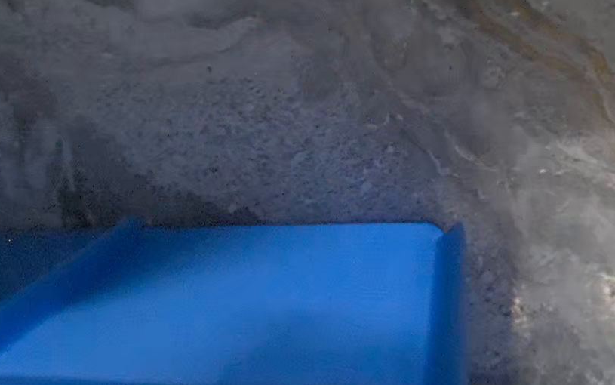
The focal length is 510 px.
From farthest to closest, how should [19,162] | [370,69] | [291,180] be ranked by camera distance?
[19,162] > [291,180] > [370,69]

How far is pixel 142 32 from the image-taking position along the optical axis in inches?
6.27

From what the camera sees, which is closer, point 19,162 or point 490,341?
point 490,341

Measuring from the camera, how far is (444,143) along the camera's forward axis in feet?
0.460

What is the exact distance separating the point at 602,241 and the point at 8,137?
0.194m

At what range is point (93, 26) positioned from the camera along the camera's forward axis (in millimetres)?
164

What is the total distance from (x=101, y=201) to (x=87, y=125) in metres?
0.025

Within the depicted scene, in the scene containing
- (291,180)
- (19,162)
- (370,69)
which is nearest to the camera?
(370,69)

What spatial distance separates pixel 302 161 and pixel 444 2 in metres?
0.060

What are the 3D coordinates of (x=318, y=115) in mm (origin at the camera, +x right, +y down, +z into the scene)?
(4, -21, 150)

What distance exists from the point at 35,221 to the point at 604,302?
0.633ft

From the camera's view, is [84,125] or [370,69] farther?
[84,125]

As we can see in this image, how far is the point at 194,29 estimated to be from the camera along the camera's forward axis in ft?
0.502

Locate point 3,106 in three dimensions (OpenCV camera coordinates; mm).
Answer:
(-99, -28, 186)

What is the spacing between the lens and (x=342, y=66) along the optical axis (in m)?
0.142

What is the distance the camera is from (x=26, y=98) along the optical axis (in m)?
0.181

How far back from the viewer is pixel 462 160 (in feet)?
0.460

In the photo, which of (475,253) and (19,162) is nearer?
(475,253)

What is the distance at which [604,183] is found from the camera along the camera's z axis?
0.130 metres

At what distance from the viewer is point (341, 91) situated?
14.5cm

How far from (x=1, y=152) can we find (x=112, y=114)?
0.048m

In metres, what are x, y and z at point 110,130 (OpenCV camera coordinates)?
(-0.061, -0.019, 0.175)
